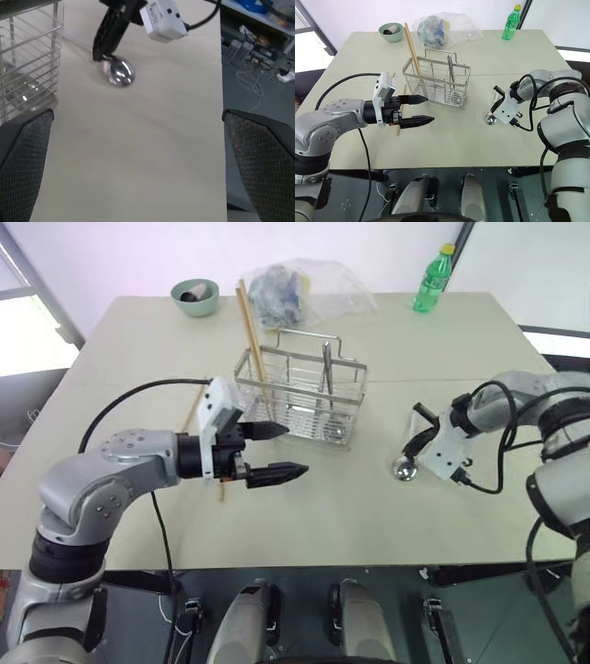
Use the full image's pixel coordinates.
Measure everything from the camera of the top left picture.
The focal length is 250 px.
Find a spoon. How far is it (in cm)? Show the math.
Position in the image: (120, 72)
Opposite edges: (109, 56), (128, 85)
Apparent size = √((128 − 109)² + (85 − 56)²) = 35 px
Actual size ≈ 4.9 cm
Depth = focal length × actual size ÷ apparent size = 250 × 4.9 ÷ 35 = 35.0 cm
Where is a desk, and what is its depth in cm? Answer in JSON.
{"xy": [154, 136], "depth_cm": 28.1}
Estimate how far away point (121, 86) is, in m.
0.327
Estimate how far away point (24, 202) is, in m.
0.072
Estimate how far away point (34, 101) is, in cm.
25.2
